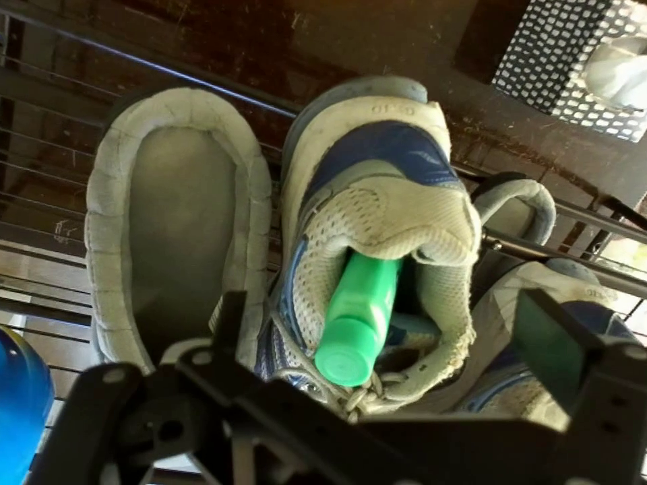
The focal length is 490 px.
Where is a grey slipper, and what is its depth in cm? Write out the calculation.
Pixel: (179, 223)
Edges: (85, 224), (268, 235)
Span in the image = √((268 − 85)² + (235 − 224)²) = 183 px
Physical span ≈ 8.7 cm
Distance from the camera = focal length × physical span ÷ span in the image = 490 × 8.7 ÷ 183 = 23.3 cm
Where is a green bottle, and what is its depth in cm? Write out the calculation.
Pixel: (364, 309)
Edges: (327, 309), (388, 328)
Span in the image = √((388 − 327)² + (328 − 309)²) = 64 px
Physical span ≈ 2.5 cm
Distance from the camera = focal length × physical span ÷ span in the image = 490 × 2.5 ÷ 64 = 19.1 cm
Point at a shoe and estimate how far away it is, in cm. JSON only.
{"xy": [385, 148], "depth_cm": 20.5}
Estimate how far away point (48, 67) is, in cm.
53.3
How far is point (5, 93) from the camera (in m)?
0.241
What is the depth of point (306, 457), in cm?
7.9
